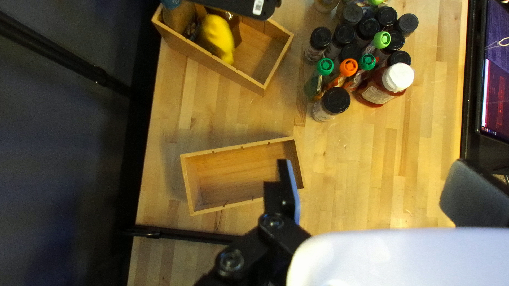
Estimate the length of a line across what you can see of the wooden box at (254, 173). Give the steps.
Real size ≈ 26.4 cm
Edges: (185, 185), (299, 166)
Apparent size = sqrt((299 - 185)^2 + (185 - 166)^2) = 116 px
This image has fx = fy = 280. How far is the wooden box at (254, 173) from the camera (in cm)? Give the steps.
Distance = focal length * real size / apparent size = 280 * 26.4 / 116 = 63.7 cm
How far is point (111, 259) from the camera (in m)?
0.840
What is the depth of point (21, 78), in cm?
50.7
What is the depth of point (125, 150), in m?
0.867
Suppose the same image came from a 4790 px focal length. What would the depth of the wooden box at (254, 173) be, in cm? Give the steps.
Distance = focal length * real size / apparent size = 4790 * 26.4 / 116 = 1090.1 cm
